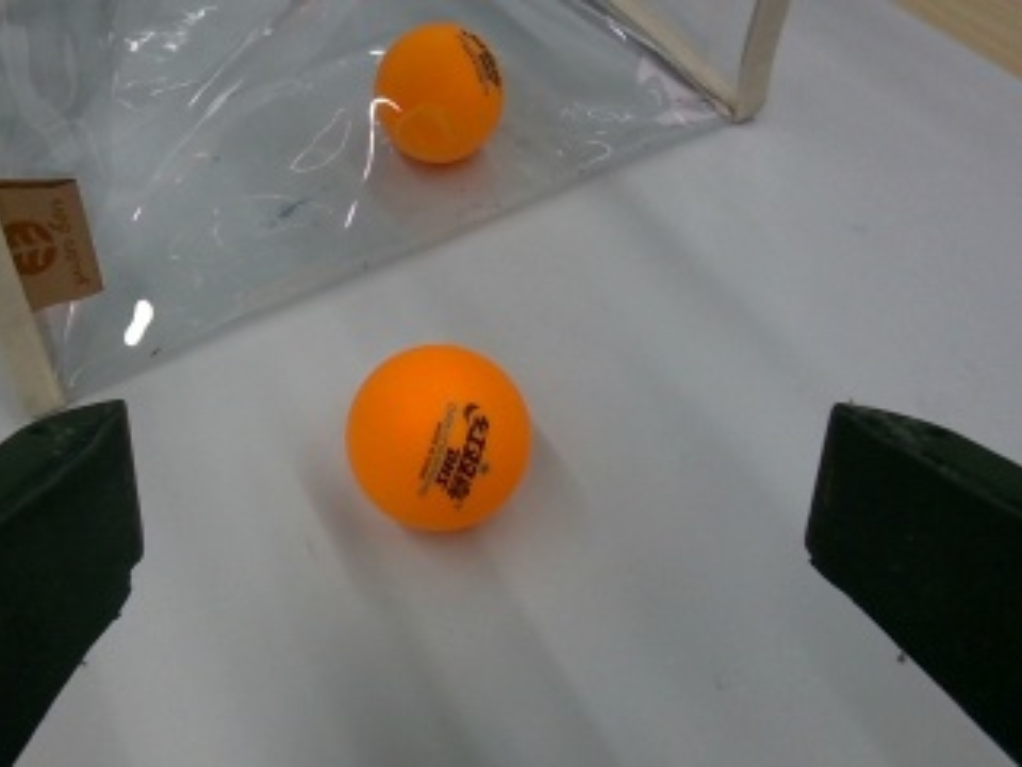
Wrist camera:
Q: How far away does the bag near (158, 119) sit from the point where this was shot? Give it in millimetres.
A: Approx. 242 millimetres.
Q: Let's figure out how wide the orange ball near (442, 429) is. Give it in millimetres.
A: Approx. 38 millimetres.
Q: The length of the small label near (39, 212) is what? Give it in millimetres.
A: Approx. 31 millimetres.
Q: How far is the orange ball near (442, 429) from me, looking through this camera? Give it in millimetres.
A: Approx. 133 millimetres.
